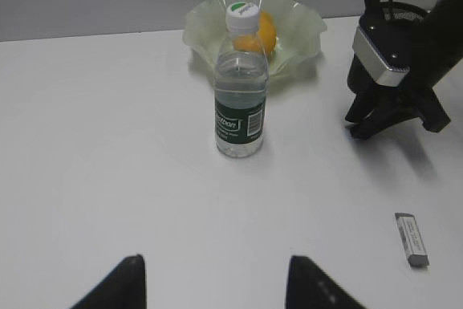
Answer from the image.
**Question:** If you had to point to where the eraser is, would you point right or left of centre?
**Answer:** right

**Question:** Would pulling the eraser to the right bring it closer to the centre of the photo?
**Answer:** no

